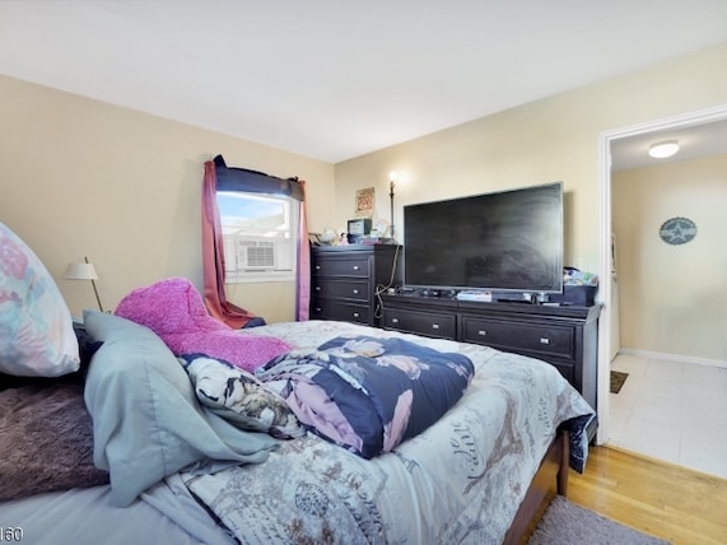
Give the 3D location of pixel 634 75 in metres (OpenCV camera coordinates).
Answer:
(1.73, -1.26, 2.18)

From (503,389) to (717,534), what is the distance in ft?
4.35

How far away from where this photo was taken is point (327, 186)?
4048 millimetres

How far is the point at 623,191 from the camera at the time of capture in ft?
14.2

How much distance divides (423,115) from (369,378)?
8.24ft

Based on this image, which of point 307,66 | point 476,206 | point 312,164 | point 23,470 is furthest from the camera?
point 312,164

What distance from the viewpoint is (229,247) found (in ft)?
10.8

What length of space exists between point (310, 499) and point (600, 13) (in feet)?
7.80

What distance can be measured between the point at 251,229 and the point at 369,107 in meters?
1.67

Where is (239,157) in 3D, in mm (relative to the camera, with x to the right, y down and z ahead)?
(-1198, -1118, 3279)

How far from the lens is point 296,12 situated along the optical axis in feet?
5.42

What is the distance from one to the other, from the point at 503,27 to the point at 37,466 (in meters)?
2.40

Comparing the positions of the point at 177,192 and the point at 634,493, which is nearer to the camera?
the point at 634,493

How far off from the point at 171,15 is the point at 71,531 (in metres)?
2.08

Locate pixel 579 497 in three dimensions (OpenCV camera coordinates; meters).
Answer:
(1.12, 1.16, 1.76)

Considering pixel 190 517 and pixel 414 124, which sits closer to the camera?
pixel 190 517

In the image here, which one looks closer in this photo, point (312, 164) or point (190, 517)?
point (190, 517)

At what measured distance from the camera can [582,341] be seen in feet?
6.70

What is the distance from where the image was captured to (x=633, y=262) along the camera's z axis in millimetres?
4306

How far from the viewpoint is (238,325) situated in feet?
9.82

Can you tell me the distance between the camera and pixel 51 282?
0.86 metres

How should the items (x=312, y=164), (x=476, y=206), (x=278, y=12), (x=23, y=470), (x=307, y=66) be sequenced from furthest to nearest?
(x=312, y=164) → (x=476, y=206) → (x=307, y=66) → (x=278, y=12) → (x=23, y=470)

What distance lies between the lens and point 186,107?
8.68 ft
